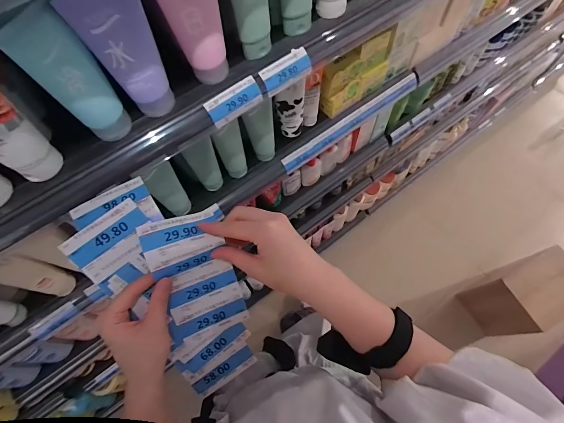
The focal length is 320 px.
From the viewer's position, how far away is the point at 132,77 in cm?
36.5

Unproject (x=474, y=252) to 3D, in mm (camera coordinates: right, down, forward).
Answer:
(964, 206, 1592)

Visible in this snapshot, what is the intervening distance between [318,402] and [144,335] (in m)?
0.184

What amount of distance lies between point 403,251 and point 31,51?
163.3 centimetres

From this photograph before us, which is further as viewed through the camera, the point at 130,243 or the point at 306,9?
the point at 306,9

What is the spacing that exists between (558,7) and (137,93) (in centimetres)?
148.9

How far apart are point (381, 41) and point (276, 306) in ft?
3.745

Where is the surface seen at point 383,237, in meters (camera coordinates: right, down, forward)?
(0.522, 0.135, 1.650)

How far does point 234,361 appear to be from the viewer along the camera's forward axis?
40.5 cm

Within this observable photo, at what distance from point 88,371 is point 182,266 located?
34.42 inches

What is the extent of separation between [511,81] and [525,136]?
520 mm

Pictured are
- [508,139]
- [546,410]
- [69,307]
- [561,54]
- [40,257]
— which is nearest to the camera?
[546,410]

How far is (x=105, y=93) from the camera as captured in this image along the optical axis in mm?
365

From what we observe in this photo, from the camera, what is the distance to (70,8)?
0.303 m

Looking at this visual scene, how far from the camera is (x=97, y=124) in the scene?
0.383 m

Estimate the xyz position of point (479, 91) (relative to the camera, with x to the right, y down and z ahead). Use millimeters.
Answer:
(818, -496, 1316)

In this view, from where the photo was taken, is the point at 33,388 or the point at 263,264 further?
the point at 33,388

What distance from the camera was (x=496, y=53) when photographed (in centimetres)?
109.4

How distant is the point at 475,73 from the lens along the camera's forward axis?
3.598ft

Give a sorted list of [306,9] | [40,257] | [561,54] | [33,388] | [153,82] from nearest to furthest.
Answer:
[153,82] < [306,9] < [40,257] < [33,388] < [561,54]

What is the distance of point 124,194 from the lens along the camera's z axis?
1.156ft

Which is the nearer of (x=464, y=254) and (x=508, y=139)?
(x=464, y=254)

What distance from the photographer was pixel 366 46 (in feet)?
2.030
